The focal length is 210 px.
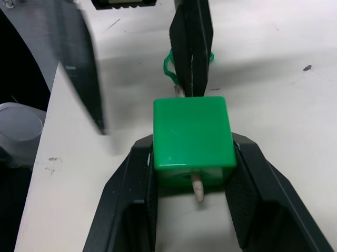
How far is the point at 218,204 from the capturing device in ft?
0.27

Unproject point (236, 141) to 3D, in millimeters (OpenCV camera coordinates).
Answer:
(26, 6, 78)

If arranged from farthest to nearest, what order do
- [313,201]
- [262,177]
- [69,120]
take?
[69,120], [313,201], [262,177]

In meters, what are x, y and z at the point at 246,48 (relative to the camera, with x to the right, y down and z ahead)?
(0.054, -0.053, 0.143)

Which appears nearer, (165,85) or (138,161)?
(138,161)

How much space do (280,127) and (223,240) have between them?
0.06 meters

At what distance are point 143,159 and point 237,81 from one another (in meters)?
0.08

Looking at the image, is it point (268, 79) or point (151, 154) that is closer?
point (151, 154)

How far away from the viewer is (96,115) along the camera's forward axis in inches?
3.16

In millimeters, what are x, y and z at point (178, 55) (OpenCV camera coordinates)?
(5, -33, 98)

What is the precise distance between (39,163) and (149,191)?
71mm

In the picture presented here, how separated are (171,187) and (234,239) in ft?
0.10

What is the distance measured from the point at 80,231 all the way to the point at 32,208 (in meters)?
0.03

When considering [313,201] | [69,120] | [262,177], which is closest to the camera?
[262,177]

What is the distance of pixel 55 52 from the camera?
0.257ft

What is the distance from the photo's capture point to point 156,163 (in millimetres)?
69

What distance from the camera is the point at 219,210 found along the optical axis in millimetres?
83

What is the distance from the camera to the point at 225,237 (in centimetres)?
7.8

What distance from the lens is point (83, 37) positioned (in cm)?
7.9

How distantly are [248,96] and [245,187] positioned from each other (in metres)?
0.07

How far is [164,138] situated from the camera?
73mm

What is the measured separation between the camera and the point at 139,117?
11.2cm

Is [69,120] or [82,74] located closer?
[82,74]
